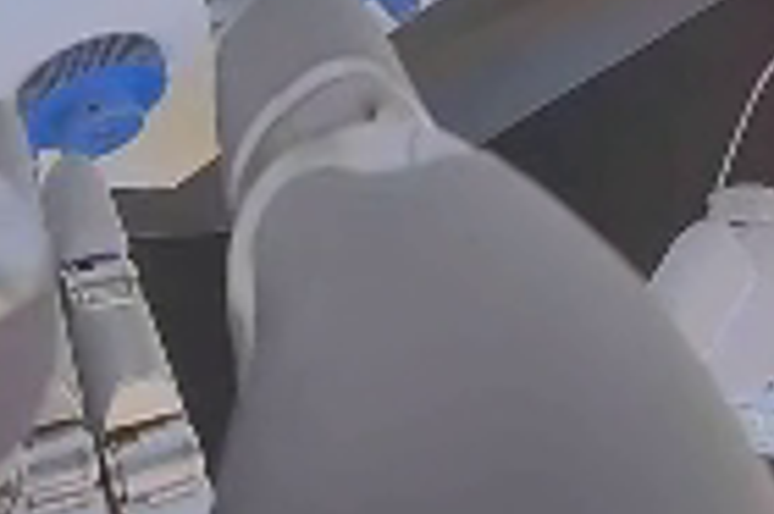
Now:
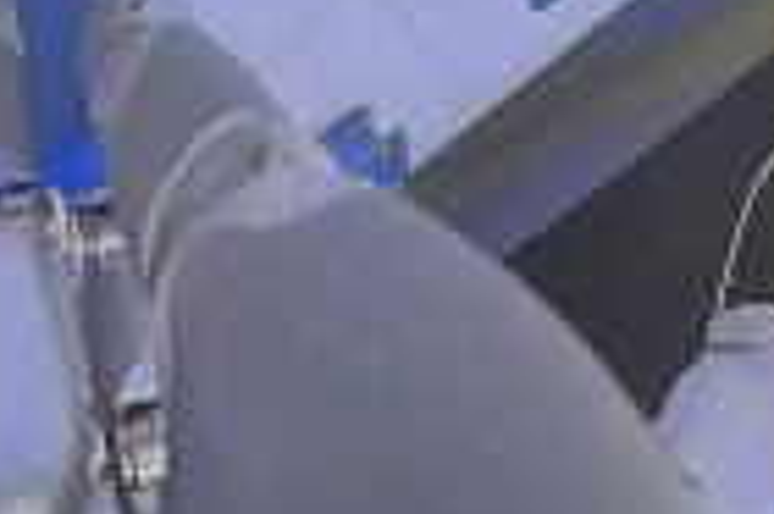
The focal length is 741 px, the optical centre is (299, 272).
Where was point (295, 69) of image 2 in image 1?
out of view
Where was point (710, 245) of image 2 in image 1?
[716, 123]
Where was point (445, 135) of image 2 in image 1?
out of view
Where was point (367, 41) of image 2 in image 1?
out of view
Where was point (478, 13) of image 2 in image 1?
out of view
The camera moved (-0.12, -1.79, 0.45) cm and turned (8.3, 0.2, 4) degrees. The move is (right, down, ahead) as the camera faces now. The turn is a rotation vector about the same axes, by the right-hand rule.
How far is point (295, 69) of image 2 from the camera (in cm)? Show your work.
In image 1: out of view, so can't triangulate
Depth ≈ 22.7 cm
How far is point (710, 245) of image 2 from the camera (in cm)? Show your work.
In image 1: (716, 123)
Lens distortion: too large to triangulate
Depth ≈ 66.9 cm
